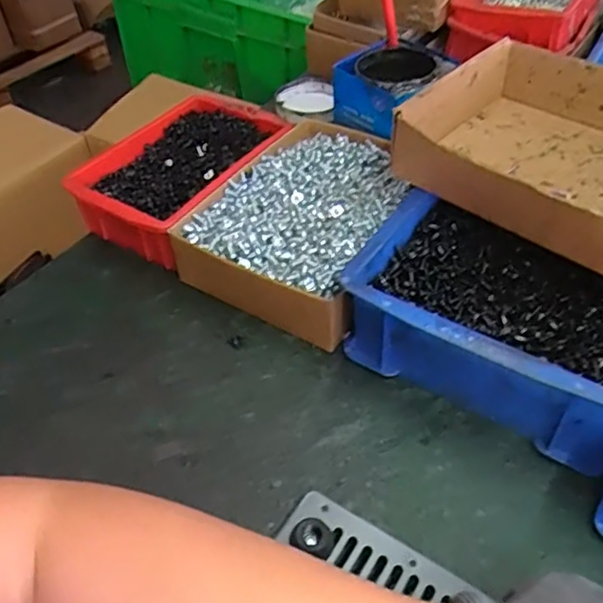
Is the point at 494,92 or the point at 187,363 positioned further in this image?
the point at 494,92

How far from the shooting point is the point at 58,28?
7.800 feet

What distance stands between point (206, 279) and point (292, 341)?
0.304ft

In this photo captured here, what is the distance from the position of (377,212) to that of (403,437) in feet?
0.618

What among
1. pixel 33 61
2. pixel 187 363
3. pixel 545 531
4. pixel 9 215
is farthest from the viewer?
pixel 33 61

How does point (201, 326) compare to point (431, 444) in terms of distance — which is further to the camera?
point (201, 326)

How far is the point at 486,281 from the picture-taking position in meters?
0.473

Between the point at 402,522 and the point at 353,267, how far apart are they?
6.67 inches

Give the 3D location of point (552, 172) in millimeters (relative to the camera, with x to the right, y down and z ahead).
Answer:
(204, -105, 497)

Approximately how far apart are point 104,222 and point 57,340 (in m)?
0.122

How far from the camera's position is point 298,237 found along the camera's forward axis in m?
0.494

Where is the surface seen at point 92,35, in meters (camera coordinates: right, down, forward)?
(-0.832, -1.061, 2.447)

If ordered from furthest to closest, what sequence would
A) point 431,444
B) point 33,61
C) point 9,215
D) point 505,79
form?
point 33,61 > point 9,215 > point 505,79 > point 431,444

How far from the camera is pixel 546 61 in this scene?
21.11 inches

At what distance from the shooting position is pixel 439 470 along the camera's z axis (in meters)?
0.409

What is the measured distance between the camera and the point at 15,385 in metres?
0.468

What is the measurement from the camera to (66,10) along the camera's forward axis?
2.326m

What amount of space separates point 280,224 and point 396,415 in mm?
181

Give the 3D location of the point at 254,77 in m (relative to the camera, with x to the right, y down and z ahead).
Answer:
(-0.078, -0.374, 1.023)

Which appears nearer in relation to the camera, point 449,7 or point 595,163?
point 595,163

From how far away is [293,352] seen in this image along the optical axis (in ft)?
1.579

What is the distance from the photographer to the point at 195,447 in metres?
0.427

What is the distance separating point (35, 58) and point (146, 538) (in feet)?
8.397
